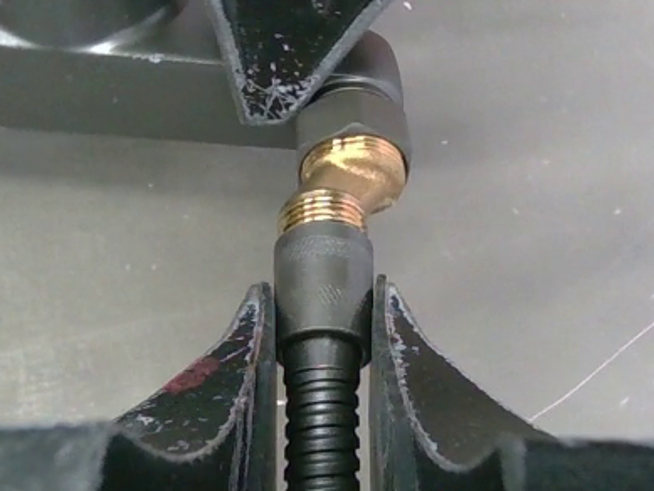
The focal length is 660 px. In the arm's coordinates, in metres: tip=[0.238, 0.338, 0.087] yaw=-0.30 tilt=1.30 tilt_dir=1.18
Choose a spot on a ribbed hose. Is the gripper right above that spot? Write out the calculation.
Ribbed hose: at (321, 478)
Spot straight below the gripper: (333, 301)
Offset right in the picture ≈ -0.007 m
Offset up in the picture ≈ -0.038 m
Picture right, in the arm's axes = (cos(yaw), sin(yaw)) = (cos(-0.30), sin(-0.30)) = (0.955, -0.296)
Picture up, in the arm's axes = (-sin(yaw), cos(yaw)) = (0.296, 0.955)
Move = offset right × picture right + offset up × picture up = -0.007 × (0.955, -0.296) + (-0.038) × (0.296, 0.955) = (-0.018, -0.034) m
New position = tip + move = (0.238, 0.338) + (-0.018, -0.034) = (0.220, 0.304) m
Distance to move = √((-0.018)² + (-0.034)²) = 0.038 m
Lined up (within 0.02 m)? 0.038 ≥ 0.02, so no
